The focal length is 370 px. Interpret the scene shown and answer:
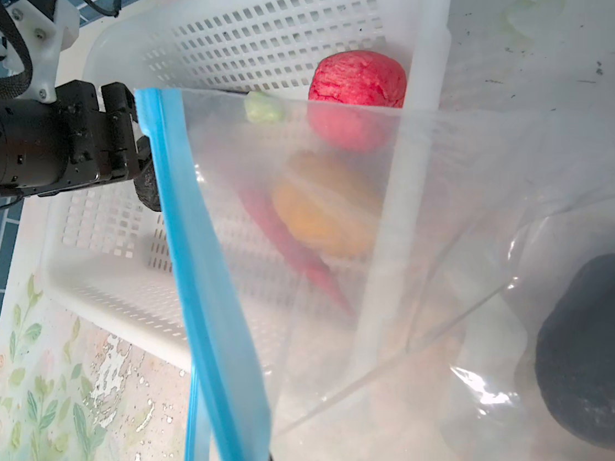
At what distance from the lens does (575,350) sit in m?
0.229

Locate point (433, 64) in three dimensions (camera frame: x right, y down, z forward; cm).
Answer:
(6.3, -8.2, 21.7)

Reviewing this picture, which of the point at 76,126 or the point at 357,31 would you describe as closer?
the point at 76,126

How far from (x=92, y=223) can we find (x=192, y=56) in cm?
19.3

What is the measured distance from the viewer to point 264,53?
0.334 metres

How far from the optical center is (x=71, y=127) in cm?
22.7

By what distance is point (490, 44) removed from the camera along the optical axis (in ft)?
1.006

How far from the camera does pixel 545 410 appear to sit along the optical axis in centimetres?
23.2

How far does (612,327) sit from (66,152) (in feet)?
1.092

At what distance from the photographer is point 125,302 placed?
1.052 ft

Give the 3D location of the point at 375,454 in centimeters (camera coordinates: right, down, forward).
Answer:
(4.5, 14.9, 26.9)

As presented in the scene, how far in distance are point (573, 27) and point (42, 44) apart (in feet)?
1.155

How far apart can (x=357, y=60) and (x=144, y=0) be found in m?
0.427

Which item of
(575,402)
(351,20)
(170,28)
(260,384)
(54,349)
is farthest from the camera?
(54,349)

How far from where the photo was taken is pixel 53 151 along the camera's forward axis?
218 mm

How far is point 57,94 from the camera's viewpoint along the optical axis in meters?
0.228

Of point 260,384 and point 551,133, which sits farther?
point 551,133

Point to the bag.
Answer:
[421,261]
